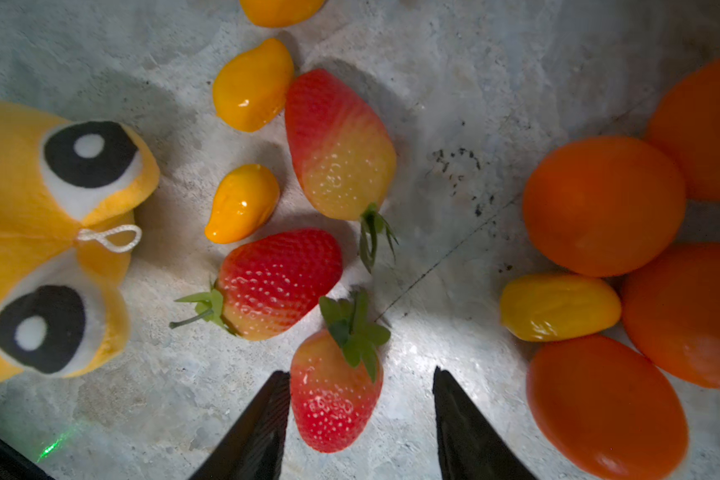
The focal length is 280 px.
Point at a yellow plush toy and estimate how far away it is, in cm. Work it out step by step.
Position in the image: (47, 180)
Opposite edges: (52, 115), (52, 376)
Size in pixels = 376 - 115 = 261 px
Physical size: about 9.4 cm
Depth = focal length * physical size / size in pixels = 280 * 9.4 / 261 = 10.1 cm
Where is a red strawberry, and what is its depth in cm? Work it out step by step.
Position in the image: (340, 144)
Opposite edges: (304, 74), (378, 233)
Size in pixels = sqrt((378 - 304)^2 + (233 - 74)^2) = 175 px
Physical size: about 6.6 cm
Depth = focal length * physical size / size in pixels = 280 * 6.6 / 175 = 10.6 cm
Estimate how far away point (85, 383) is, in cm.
18.2
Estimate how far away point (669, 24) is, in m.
0.099
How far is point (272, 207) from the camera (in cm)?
13.0
